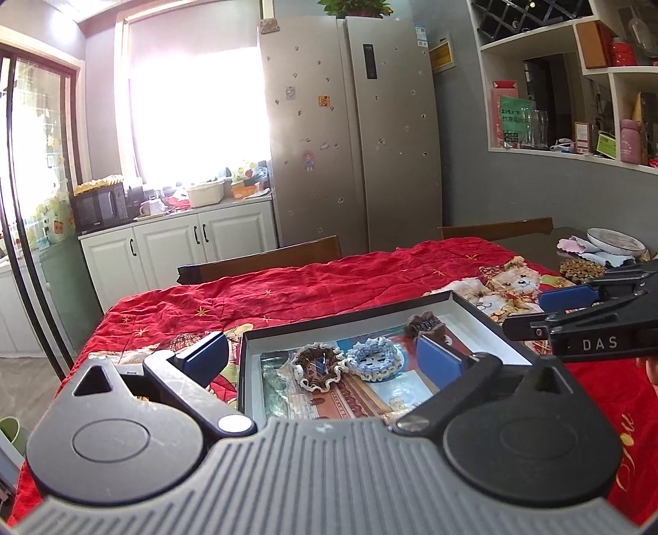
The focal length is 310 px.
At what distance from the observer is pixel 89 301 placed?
5.722 ft

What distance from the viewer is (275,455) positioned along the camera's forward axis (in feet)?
0.163

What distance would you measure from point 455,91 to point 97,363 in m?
1.774

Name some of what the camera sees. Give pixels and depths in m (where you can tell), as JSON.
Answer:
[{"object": "light blue scrunchie", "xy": [375, 360], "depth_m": 0.354}, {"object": "plate", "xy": [615, 241]}, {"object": "shallow black box", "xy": [244, 371], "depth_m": 0.337}, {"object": "brown-and-cream scrunchie", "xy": [319, 365], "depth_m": 0.340}]

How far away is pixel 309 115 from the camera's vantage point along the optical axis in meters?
1.340

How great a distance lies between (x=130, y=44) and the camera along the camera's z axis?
1580 millimetres

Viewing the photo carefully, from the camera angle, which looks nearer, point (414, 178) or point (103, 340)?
point (103, 340)

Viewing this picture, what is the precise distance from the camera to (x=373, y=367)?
13.36 inches

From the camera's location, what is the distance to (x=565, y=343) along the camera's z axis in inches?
5.08

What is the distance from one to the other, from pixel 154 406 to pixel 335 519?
0.050m

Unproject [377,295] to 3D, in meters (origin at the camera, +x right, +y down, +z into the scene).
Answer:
(0.092, 0.060, 0.541)

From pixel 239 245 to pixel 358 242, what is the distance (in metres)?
0.734

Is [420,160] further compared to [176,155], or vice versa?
[176,155]

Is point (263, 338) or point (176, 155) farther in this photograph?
point (176, 155)

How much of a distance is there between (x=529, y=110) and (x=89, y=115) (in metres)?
2.822

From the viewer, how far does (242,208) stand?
176.7 cm

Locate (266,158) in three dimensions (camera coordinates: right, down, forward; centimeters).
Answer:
(-29.6, -51.4, 145.2)

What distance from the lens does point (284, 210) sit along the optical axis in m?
1.465
